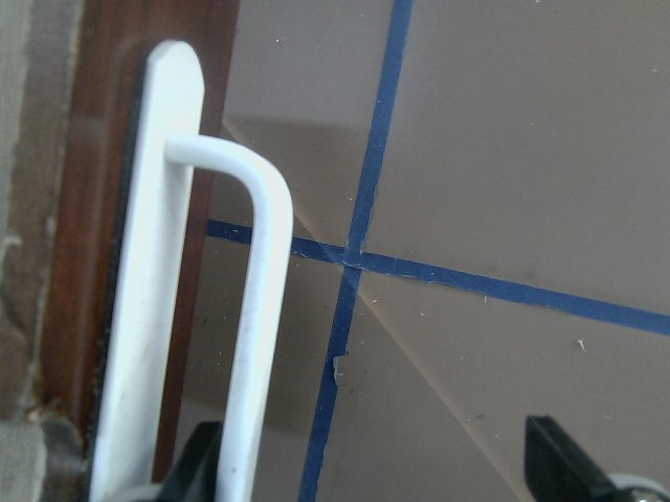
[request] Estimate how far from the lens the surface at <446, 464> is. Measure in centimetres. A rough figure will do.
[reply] I'd say 26 cm.
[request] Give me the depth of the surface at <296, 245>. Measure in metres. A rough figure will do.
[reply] Depth: 0.27 m.
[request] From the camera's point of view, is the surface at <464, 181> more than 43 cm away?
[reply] no
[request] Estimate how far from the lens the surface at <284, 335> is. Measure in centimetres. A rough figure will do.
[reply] Around 27 cm.
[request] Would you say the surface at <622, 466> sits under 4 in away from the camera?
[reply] no
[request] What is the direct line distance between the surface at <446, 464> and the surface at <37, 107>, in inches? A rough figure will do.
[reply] 10 in or so.
